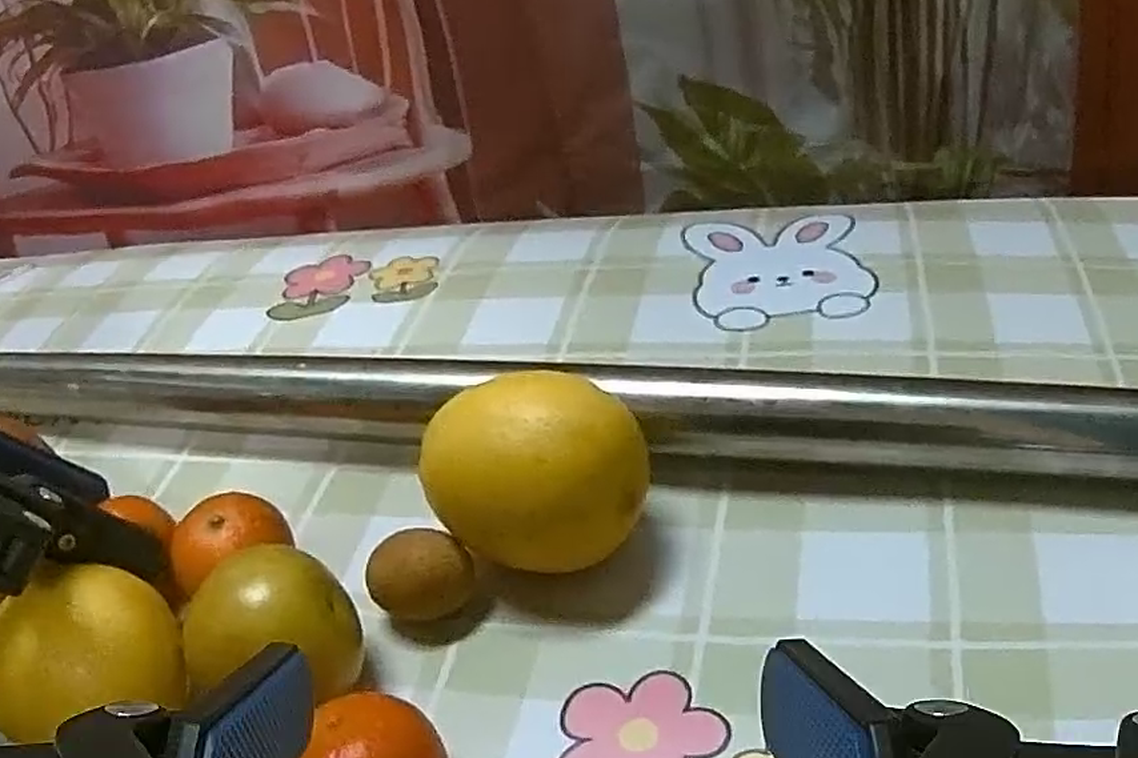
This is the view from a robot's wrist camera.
(1) Suppose the long steel tube @ (728,416) leans over sideways onto the lemon @ (535,464). Which side of the long steel tube @ (728,416) should be propped, right or left, camera's view?
Solution: left
(2) In the camera's view, which way would the long steel tube @ (728,416) need to slide to line up with the lemon @ (535,464): left or right?
Solution: left
